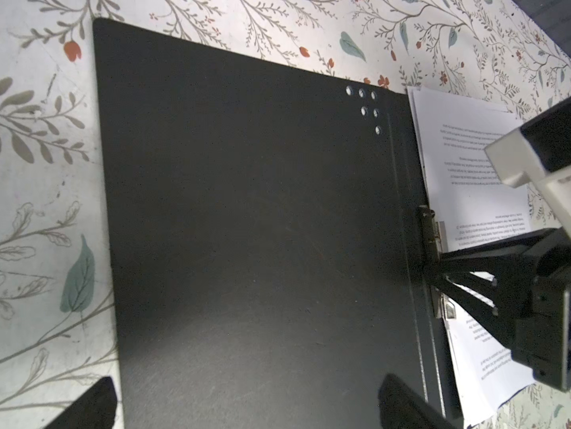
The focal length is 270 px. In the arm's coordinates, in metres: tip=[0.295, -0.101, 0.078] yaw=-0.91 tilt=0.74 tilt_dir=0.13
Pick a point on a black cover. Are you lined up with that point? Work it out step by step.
Black cover: at (272, 299)
Going straight down, the gripper lands at: (196, 351)
Offset right in the image ≈ 0.050 m
Offset up in the image ≈ 0.026 m
Image right, in the arm's axes = (cos(yaw), sin(yaw)) = (cos(-0.91), sin(-0.91)) = (0.614, -0.790)
Image up, in the arm's axes = (-sin(yaw), cos(yaw)) = (0.790, 0.614)
Move = offset right · image right + offset up · image up = 0.050 · (0.614, -0.790) + 0.026 · (0.790, 0.614) = (0.051, -0.024) m
Goal = tip + move = (0.295, -0.101) + (0.051, -0.024) = (0.346, -0.125) m
Distance to move = √(0.051² + (-0.024)²) = 0.056 m
Lined up (within 0.02 m)? 0.056 ≥ 0.02, so no
